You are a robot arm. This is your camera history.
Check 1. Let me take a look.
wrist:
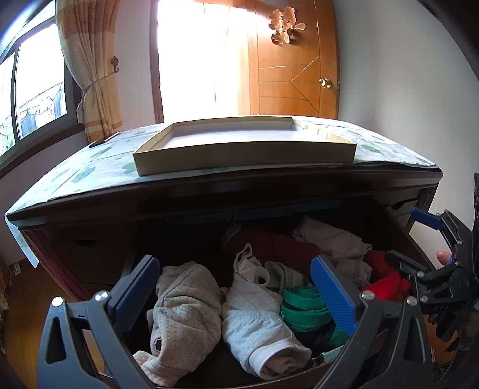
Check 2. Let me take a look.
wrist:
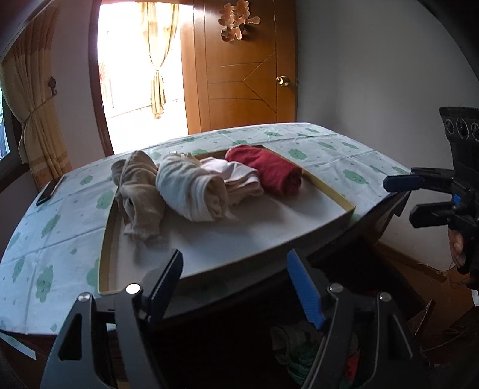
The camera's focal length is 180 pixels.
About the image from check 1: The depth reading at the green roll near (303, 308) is 0.129 m.
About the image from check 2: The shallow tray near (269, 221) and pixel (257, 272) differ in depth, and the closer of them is pixel (257, 272).
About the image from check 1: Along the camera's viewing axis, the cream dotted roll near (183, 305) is 0.128 m out.
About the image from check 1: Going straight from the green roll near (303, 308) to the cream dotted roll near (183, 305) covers 0.099 m.
